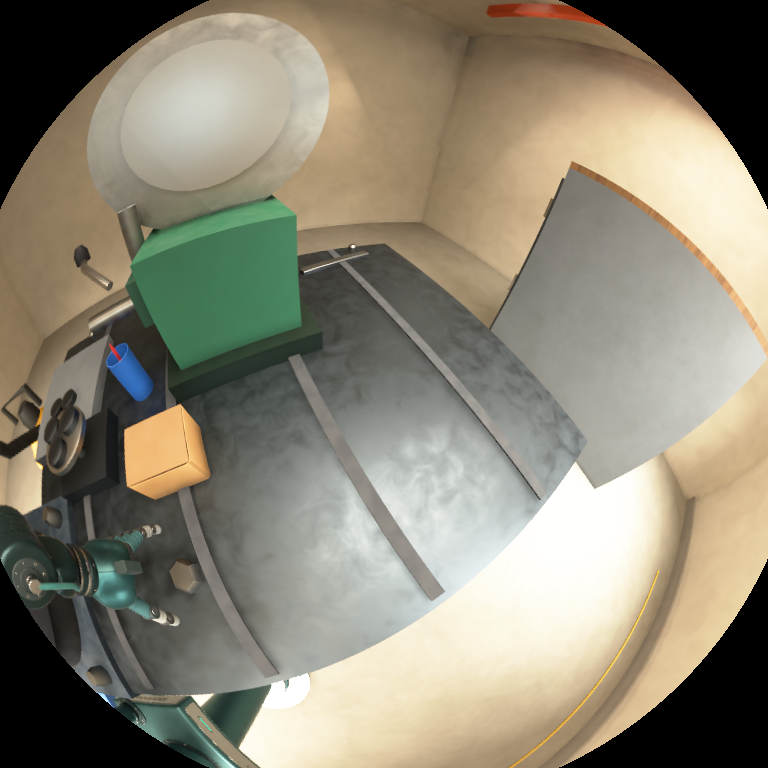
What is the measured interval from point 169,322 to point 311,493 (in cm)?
43.9

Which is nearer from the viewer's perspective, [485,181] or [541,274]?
[541,274]

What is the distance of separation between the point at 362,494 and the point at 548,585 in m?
1.53

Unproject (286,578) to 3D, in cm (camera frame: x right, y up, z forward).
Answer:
(-16.6, -33.2, 32.3)

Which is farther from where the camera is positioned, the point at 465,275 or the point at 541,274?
the point at 465,275

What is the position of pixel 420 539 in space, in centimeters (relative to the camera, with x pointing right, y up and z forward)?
(6.7, -28.6, 40.4)

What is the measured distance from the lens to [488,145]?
88.79 inches

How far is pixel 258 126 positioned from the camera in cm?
26.3

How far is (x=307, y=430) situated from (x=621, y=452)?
1915 mm

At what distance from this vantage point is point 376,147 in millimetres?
2537

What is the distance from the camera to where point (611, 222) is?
2.558 feet

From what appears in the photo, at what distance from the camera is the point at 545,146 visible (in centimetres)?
166.6

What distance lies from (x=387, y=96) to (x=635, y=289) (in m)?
3.80

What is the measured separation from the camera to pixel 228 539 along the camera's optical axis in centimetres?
33.9

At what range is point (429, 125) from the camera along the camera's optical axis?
245.4 centimetres

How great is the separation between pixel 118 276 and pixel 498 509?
4.31 meters

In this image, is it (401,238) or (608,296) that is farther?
(401,238)

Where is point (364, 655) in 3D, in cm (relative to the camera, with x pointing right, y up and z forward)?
(-9.1, -127.0, 69.7)

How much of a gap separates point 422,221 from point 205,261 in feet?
15.67

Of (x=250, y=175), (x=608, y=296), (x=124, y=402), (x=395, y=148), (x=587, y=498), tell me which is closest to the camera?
(x=250, y=175)

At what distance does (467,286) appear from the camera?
2719mm

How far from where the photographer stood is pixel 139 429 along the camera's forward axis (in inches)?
12.81

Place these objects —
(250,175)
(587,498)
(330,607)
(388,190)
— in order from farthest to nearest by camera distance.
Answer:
1. (388,190)
2. (587,498)
3. (250,175)
4. (330,607)
